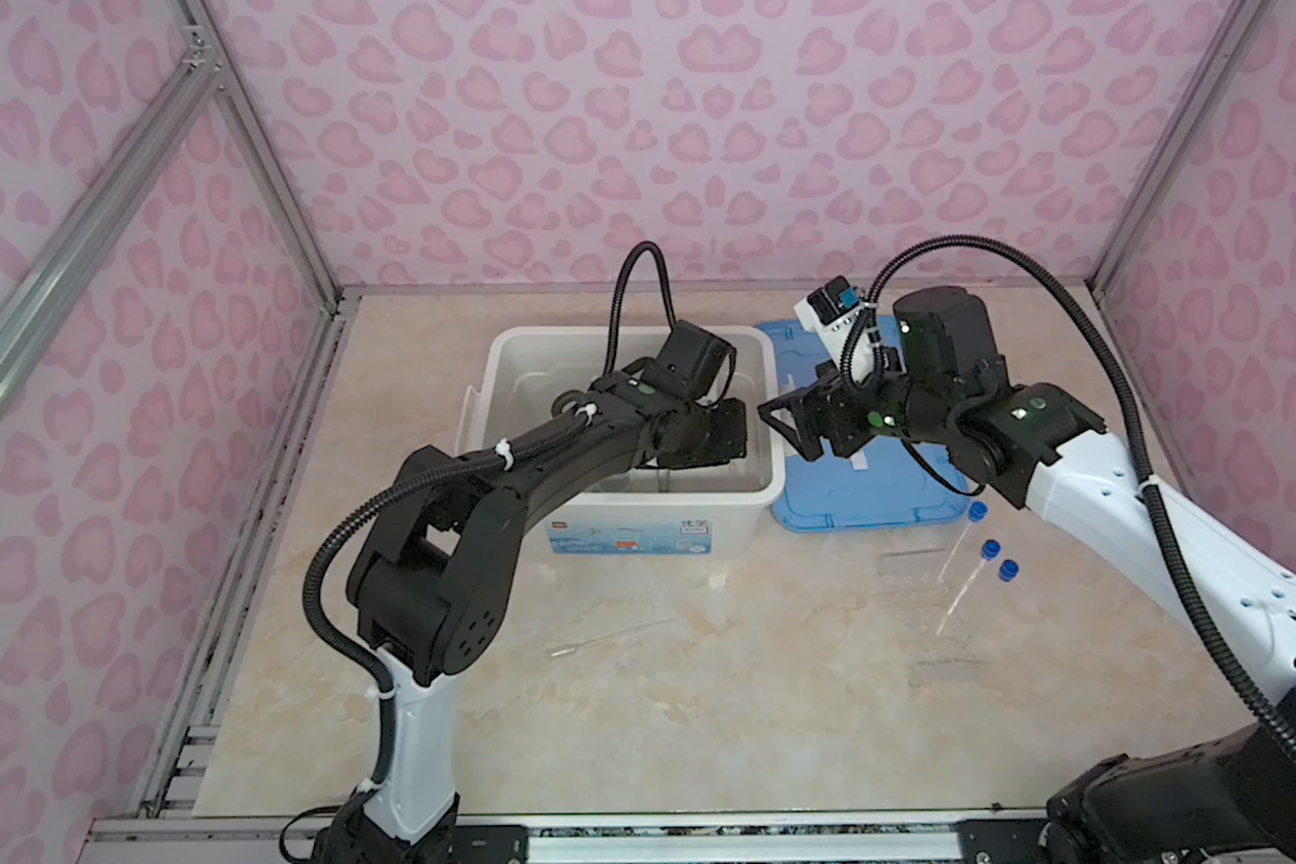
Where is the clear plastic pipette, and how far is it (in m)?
(561, 651), 0.880 m
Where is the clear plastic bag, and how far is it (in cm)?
(930, 662), 84.3 cm
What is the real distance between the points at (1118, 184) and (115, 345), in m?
1.252
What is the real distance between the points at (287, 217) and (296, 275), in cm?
9.4
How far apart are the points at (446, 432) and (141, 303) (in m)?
0.372
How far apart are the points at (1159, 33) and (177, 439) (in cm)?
124.4
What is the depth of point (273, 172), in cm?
107.3
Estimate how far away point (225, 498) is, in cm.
101.7
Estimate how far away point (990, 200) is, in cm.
115.5
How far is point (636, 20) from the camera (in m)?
0.954
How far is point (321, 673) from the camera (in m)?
0.872
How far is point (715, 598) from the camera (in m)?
0.921
